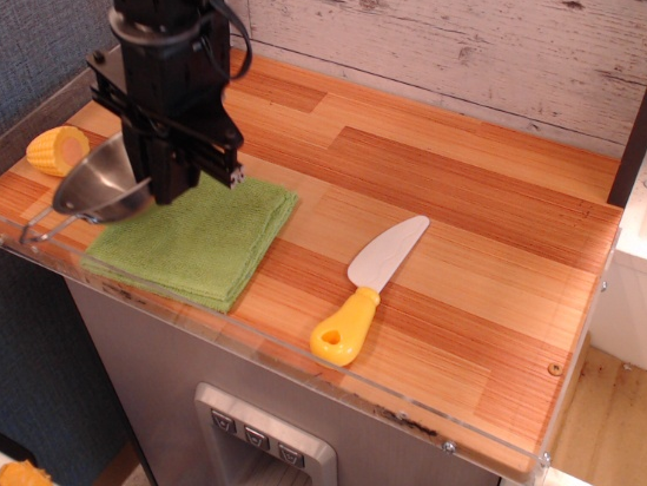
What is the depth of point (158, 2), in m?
0.303
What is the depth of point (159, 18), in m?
0.309
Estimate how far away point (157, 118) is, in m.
0.347
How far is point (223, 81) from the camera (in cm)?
36.7
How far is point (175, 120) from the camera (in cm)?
34.2
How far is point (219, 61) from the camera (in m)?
0.355
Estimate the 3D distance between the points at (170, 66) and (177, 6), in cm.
2.9
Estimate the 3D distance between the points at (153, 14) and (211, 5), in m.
0.037
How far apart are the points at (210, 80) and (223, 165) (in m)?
0.044
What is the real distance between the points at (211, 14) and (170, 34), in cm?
2.7
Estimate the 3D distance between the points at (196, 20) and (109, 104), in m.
0.088
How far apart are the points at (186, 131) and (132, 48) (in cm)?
4.5
